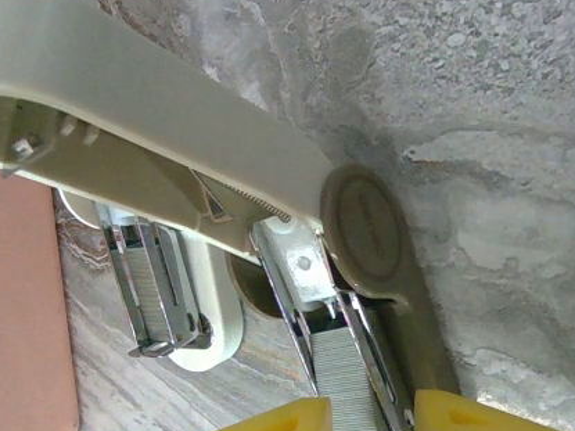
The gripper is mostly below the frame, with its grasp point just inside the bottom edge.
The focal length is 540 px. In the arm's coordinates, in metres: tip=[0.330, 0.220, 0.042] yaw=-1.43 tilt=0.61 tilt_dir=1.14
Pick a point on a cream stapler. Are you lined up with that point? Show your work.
Cream stapler: pixel (43, 89)
Going straight down, the gripper lands at: (400, 395)
Gap right in the picture ~ -0.017 m
Gap up in the picture ~ 0.054 m
Picture right, in the arm's axes = (cos(yaw), sin(yaw)) = (cos(-1.43), sin(-1.43)) = (0.140, -0.990)
Picture up, in the arm's axes = (-sin(yaw), cos(yaw)) = (0.990, 0.140)
Move = gap right * picture right + gap up * picture up = -0.017 * (0.140, -0.990) + 0.054 * (0.990, 0.140) = (0.051, 0.024) m
Target = tip + move = (0.330, 0.220) + (0.051, 0.024) = (0.381, 0.244) m
Length of the move = sqrt(0.051**2 + 0.024**2) = 0.056 m
Lined up (within 0.02 m)? 0.056 >= 0.02, so no
